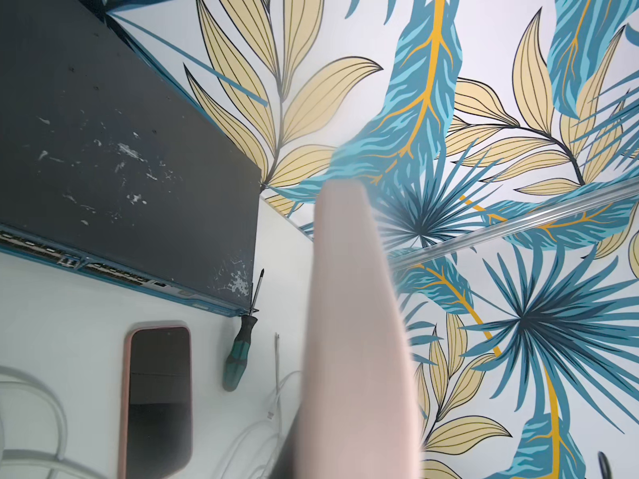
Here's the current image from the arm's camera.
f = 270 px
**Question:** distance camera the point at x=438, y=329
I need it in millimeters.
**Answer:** 811 mm.

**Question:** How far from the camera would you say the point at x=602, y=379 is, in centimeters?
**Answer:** The camera is 57.4 cm from the point at x=602, y=379.

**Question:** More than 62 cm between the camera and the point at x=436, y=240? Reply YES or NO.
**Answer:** YES.

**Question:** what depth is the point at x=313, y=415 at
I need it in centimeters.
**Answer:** The point at x=313, y=415 sits about 6.6 cm away.

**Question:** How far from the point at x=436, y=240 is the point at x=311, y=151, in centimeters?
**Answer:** ~54.8 cm

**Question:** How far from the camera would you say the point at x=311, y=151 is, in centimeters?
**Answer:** Approximately 56.4 cm.

